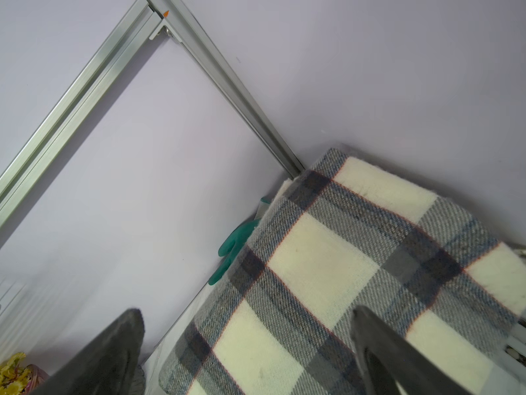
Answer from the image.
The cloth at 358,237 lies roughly 0.182 meters from the fingertips.
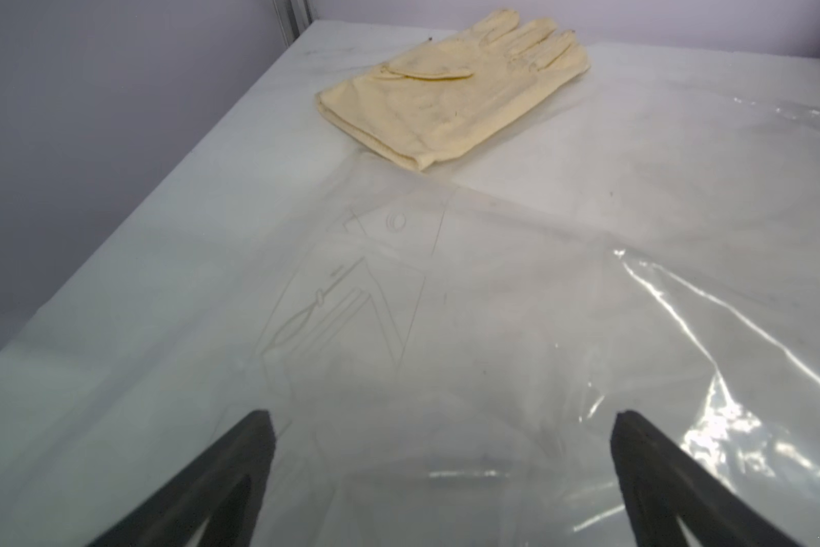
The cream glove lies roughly 0.240 meters from the fingertips.
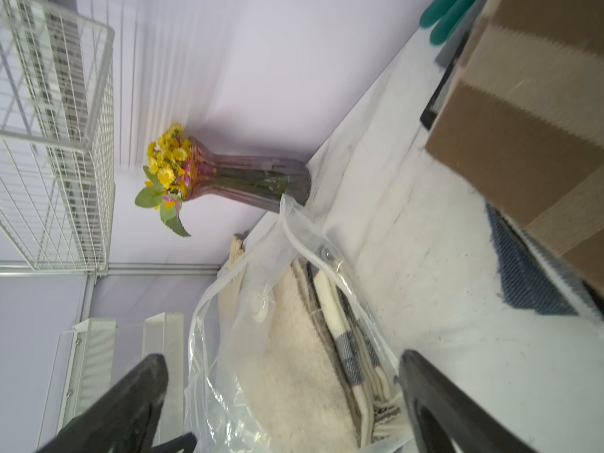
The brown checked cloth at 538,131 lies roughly 0.192 meters from the fingertips.
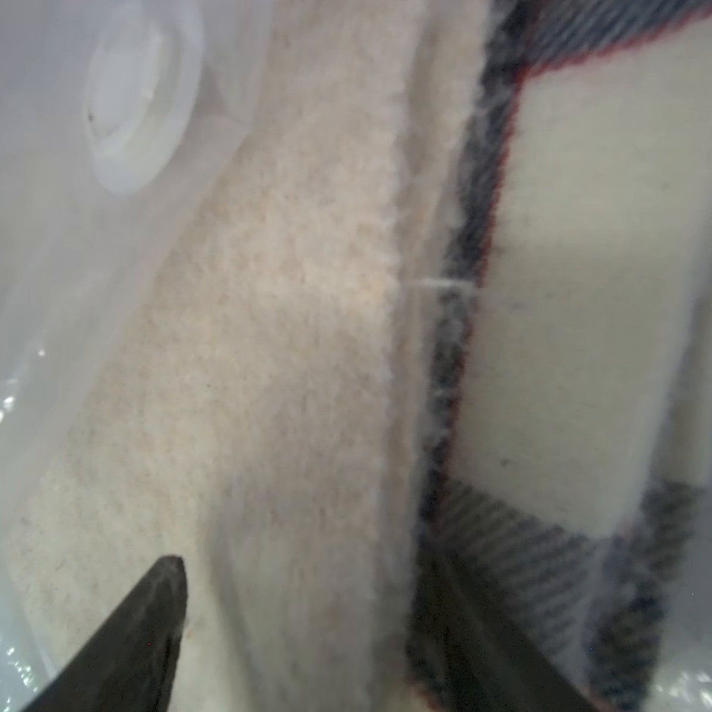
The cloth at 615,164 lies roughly 0.101 meters from the fingertips.
